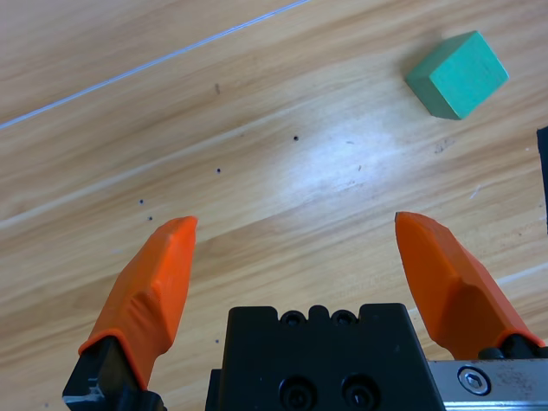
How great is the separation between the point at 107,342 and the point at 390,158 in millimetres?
253

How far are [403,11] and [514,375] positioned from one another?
0.836 ft

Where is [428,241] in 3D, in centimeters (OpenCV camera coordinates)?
(5.1, 1.2, 11.2)

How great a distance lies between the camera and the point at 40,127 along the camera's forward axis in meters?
0.259

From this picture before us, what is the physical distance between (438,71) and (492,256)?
0.190 meters

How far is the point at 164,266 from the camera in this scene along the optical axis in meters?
0.103

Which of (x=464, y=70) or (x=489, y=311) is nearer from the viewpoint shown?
(x=489, y=311)

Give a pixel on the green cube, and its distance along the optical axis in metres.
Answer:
(456,74), 0.223 metres

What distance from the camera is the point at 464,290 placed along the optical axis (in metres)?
0.094

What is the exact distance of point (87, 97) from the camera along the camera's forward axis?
0.254m

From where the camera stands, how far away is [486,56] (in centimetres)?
22.1

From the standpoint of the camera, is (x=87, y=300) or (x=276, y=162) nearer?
(x=276, y=162)

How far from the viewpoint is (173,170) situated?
275 millimetres

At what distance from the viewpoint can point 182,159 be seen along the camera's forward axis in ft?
0.894

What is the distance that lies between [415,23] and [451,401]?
0.859 ft

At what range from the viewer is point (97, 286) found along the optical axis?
11.93 inches

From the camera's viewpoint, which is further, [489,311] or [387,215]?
[387,215]

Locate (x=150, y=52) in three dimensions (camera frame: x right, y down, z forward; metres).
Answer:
(-0.090, -0.112, 0.247)
